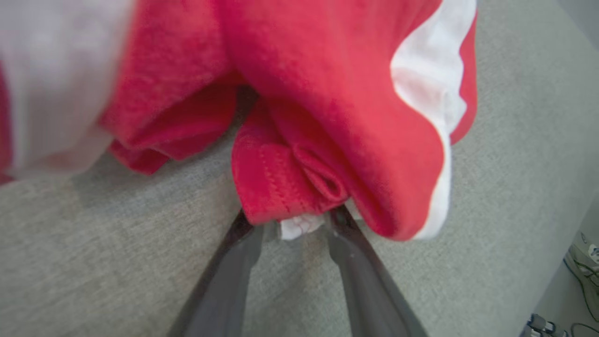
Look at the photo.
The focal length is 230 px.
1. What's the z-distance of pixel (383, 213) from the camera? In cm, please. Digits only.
6.3
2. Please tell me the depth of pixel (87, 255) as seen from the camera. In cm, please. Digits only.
7.7
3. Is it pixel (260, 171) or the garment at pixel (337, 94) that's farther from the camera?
pixel (260, 171)
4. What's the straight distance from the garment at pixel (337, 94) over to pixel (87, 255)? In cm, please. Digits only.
9.8
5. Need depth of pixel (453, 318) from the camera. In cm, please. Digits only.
11.2
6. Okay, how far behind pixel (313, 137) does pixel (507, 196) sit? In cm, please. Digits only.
8.1
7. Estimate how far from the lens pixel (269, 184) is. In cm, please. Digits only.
7.5
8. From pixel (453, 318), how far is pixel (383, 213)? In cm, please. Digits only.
9.8
